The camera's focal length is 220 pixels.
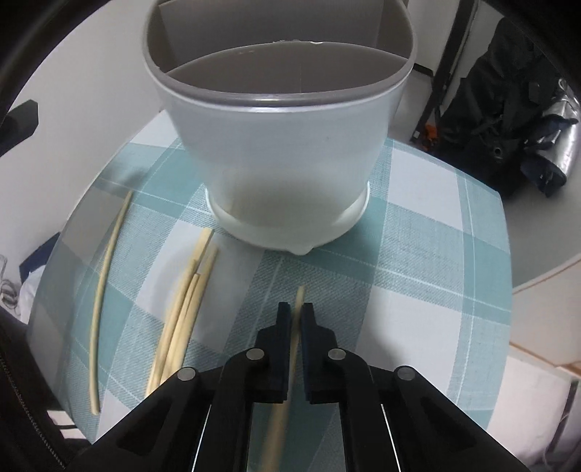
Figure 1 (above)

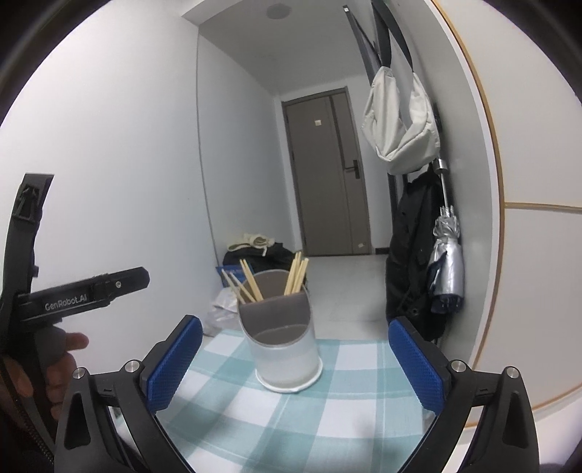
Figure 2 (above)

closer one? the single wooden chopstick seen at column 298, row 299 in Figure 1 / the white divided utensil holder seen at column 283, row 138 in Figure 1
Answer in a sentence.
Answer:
Comparing the single wooden chopstick seen at column 298, row 299 in Figure 1 and the white divided utensil holder seen at column 283, row 138 in Figure 1, the smaller distance from the camera belongs to the white divided utensil holder.
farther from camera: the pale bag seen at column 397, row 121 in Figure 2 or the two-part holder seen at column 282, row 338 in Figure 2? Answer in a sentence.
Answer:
As for the pale bag seen at column 397, row 121 in Figure 2 and the two-part holder seen at column 282, row 338 in Figure 2, the farther away is the pale bag.
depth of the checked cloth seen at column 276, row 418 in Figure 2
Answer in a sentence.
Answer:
The range from the camera to the checked cloth seen at column 276, row 418 in Figure 2 is 25 centimeters.
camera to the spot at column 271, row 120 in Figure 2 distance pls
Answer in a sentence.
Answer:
The spot at column 271, row 120 in Figure 2 appears at a camera distance of 231 centimeters.
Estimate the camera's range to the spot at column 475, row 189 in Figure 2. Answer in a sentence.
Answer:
Relative to the camera, the spot at column 475, row 189 in Figure 2 sits at a depth of 29 centimeters.
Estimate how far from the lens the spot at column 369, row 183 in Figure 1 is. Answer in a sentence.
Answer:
Along the camera's viewing axis, the spot at column 369, row 183 in Figure 1 is 17 centimeters out.
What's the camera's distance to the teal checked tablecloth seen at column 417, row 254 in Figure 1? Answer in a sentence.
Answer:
From the lens, the teal checked tablecloth seen at column 417, row 254 in Figure 1 is about 14 centimeters away.
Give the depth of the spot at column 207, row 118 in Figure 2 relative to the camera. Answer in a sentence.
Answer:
The distance between the camera and the spot at column 207, row 118 in Figure 2 comes out to 137 centimeters.
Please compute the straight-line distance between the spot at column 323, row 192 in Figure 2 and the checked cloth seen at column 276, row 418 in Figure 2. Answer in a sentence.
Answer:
The estimated distance from the checked cloth seen at column 276, row 418 in Figure 2 to the spot at column 323, row 192 in Figure 2 is 252 centimeters.
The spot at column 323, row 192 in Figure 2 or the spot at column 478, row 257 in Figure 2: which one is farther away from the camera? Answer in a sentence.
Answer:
Checking the spot at column 323, row 192 in Figure 2 against the spot at column 478, row 257 in Figure 2, the farther from the camera turns out to be the spot at column 323, row 192 in Figure 2.
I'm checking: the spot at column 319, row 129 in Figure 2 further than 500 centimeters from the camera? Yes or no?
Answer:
no
